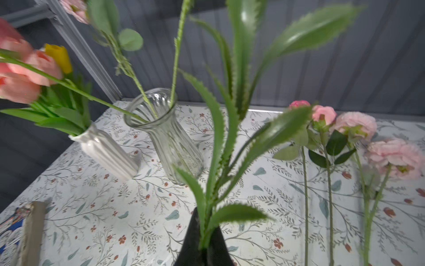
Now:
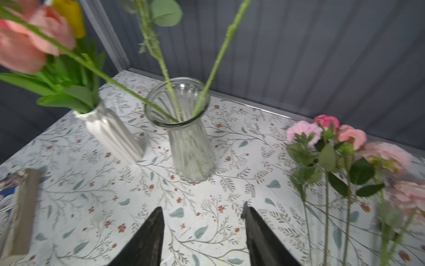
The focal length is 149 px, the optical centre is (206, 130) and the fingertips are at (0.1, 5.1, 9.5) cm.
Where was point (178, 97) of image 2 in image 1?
[154, 106]
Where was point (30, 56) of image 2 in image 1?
[28, 89]
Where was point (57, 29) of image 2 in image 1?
[46, 65]
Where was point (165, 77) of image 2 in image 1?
[140, 91]
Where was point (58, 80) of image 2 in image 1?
[51, 106]
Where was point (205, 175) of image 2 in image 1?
[195, 176]
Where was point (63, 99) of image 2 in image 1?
[56, 122]
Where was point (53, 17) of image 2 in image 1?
[43, 57]
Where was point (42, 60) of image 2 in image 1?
[37, 92]
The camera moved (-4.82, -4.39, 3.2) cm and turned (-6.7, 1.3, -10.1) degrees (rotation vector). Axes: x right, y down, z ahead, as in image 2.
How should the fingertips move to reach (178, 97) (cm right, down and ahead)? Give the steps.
Match in image 1: (154, 106)
Lens distortion: small
Corrected for the turn = (154, 106) rotated by (6.7, -1.3, 10.1) degrees = (155, 78)
Shift in x = 155 − 178 = -23 px
Pixels from centre = 155 − 206 = -51 px
Depth = (focal length × move right − pixels from centre × move ahead) / shift = (149 × (-4.82) − (-51) × 3.2) / (-23) = (-718.18 − (-163.2)) / (-23) = -554.98 / (-23) = 24.1 cm
Right of the camera ≈ -4.5 cm
Down from the camera ≈ -4.9 cm
From the fingertips = (right, down, depth) − fingertips = (-4.5, -4.9, 24.1) − (0.1, 5.1, 9.5) = (-4.6, -10.0, 14.6) cm
Between the fingers? no
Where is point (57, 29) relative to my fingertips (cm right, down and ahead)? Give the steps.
Match in image 1: (46, 65)
Lens distortion: small
Corrected for the turn = (46, 65) rotated by (6.7, -1.3, 10.1) degrees = (43, 10)
Shift in y = 10 − 29 = -19 px
Pixels from centre = 10 − 130 = -120 px
Depth = (focal length × move down − pixels from centre × move ahead) / shift = (149 × (-4.39) − (-120) × 3.2) / (-19) = (-654.11 − (-384)) / (-19) = -270.11 / (-19) = 14.2 cm
Right of the camera ≈ -14.2 cm
Down from the camera ≈ -9.0 cm
From the fingertips = (right, down, depth) − fingertips = (-14.2, -9.0, 14.2) − (0.1, 5.1, 9.5) = (-14.3, -14.1, 4.7) cm
Between the fingers? no
